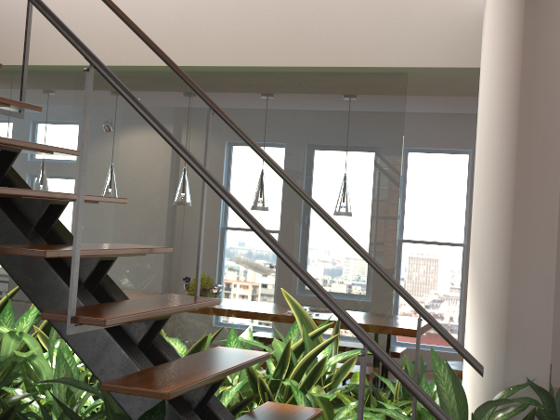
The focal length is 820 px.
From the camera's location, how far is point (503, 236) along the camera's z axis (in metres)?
3.07

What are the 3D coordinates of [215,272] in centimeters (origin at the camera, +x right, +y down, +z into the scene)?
(-35, 34, 450)

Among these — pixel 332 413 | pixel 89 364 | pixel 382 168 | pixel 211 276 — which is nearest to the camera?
pixel 89 364

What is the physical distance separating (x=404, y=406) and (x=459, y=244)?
5149mm

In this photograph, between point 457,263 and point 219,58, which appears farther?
point 457,263

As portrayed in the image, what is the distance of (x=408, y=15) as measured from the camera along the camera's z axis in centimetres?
405

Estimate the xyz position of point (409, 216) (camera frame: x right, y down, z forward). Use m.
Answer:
(1.40, 0.06, 8.89)

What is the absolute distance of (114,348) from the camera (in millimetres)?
2454

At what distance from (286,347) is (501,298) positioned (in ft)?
2.81

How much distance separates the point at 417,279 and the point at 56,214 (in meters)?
6.50

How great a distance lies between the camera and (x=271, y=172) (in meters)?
4.41

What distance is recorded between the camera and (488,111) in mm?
3147

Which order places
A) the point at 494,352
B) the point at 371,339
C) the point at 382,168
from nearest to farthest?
the point at 371,339, the point at 494,352, the point at 382,168

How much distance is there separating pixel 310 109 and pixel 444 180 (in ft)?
15.5

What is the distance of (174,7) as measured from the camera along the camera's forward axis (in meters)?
4.47

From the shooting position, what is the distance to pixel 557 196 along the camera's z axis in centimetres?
312

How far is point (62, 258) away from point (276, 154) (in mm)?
1963

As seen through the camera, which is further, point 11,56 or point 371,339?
point 11,56

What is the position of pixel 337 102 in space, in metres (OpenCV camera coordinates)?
(0.30, -0.56, 4.30)

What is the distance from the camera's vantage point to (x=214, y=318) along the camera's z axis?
4.49 meters

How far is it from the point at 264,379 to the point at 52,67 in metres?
2.29

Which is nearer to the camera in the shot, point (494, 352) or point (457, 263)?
point (494, 352)

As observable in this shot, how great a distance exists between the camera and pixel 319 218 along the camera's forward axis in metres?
4.31
